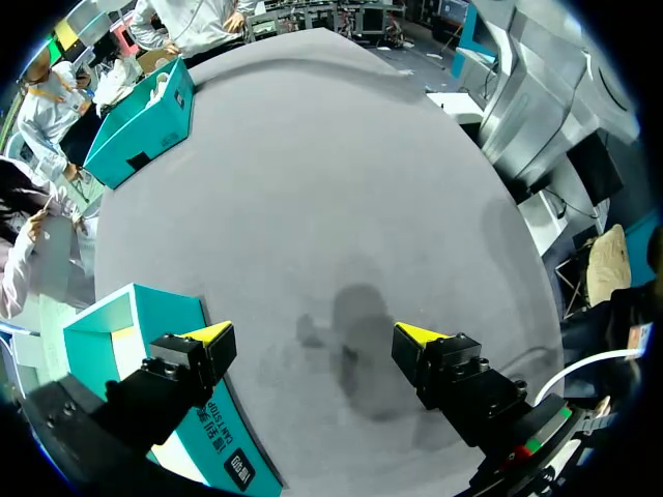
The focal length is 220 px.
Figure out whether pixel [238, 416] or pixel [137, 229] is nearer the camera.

pixel [238, 416]

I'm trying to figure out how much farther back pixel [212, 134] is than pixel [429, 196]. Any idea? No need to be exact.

about 8 centimetres

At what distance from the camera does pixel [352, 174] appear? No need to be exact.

about 35 centimetres

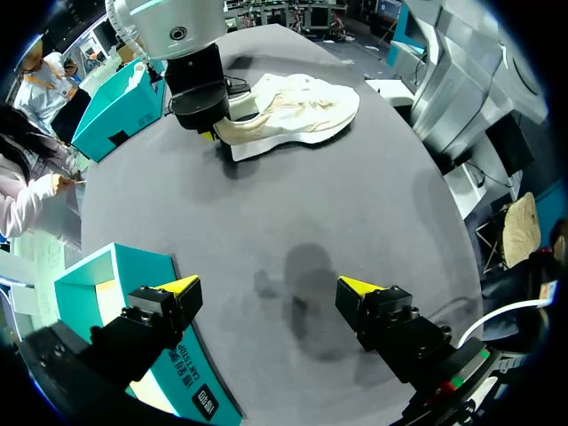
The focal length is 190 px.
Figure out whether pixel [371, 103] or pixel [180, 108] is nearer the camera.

pixel [180, 108]

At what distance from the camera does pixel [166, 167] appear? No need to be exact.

about 36 centimetres

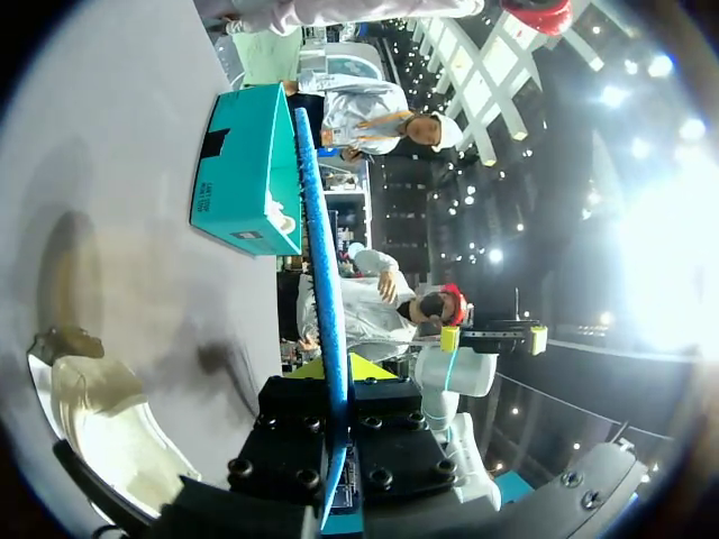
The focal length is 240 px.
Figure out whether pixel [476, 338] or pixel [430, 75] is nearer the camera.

pixel [476, 338]

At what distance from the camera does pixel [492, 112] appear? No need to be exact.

about 406 centimetres

